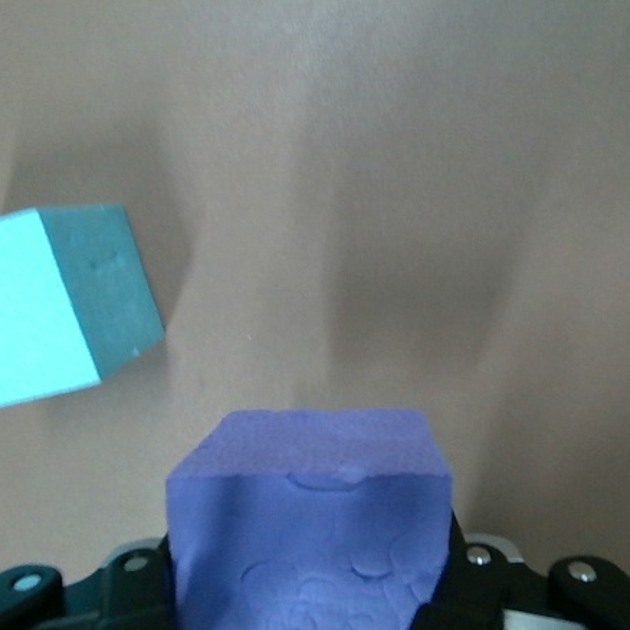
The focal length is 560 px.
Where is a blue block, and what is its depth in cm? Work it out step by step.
Location: (25, 305)
Edge pixels: (0, 217), (48, 395)
Size in the image = √((48 - 0)² + (395 - 217)²) = 184 px
Real size ≈ 6.0 cm
Distance from the camera = focal length × real size / size in the image = 560 × 6.0 / 184 = 18.3 cm
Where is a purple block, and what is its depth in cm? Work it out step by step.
Location: (308, 517)
Edge pixels: (169, 525), (449, 525)
Size in the image = 449 - 169 = 280 px
Real size ≈ 5.5 cm
Distance from the camera = focal length × real size / size in the image = 560 × 5.5 / 280 = 11.0 cm
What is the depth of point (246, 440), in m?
0.128
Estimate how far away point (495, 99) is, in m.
0.218
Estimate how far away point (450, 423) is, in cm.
24.6
